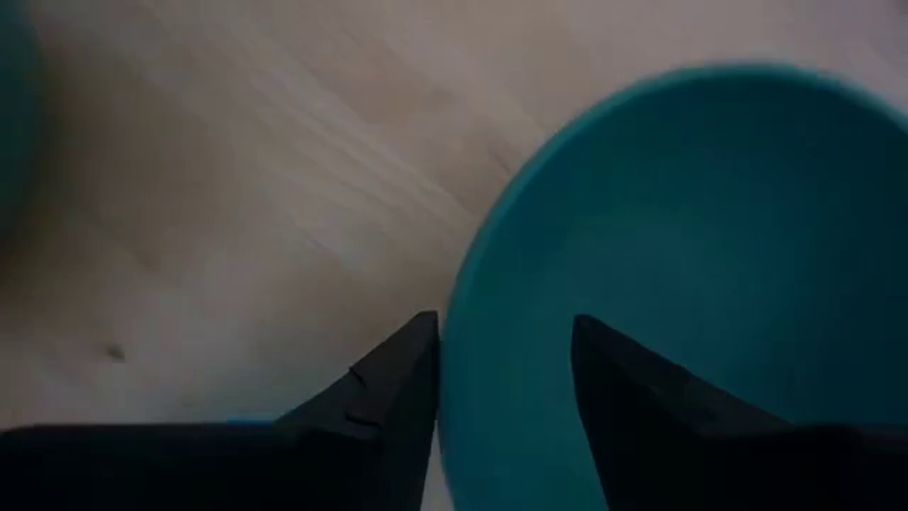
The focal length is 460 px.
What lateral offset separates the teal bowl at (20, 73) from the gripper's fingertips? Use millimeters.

146 millimeters left, roughly.

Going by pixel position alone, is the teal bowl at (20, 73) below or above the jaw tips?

In the image, the teal bowl at (20, 73) is above the jaw tips.

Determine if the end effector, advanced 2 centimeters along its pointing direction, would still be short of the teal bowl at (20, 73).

yes

